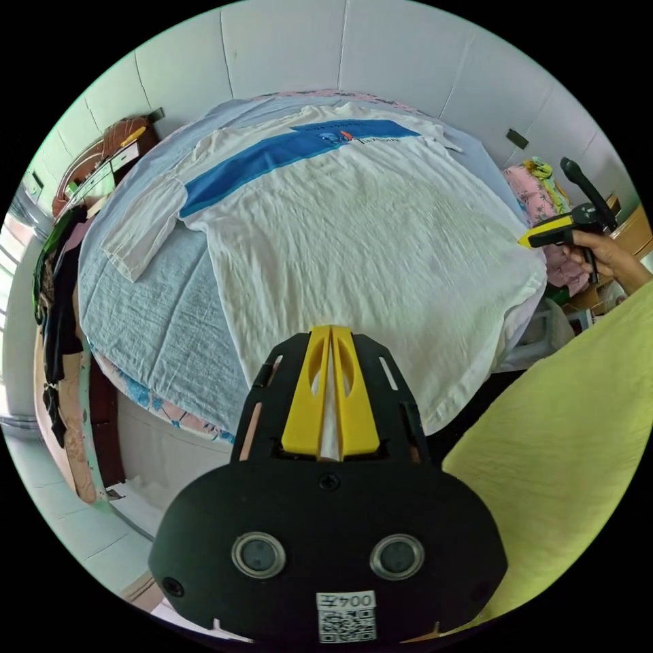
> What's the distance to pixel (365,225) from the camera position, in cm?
~27.2 cm
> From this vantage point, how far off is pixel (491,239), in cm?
~28.6 cm
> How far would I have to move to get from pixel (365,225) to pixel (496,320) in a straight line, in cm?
~26.6 cm
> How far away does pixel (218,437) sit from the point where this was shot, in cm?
~20.2 cm
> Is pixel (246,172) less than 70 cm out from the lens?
Yes
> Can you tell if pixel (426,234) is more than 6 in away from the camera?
Yes
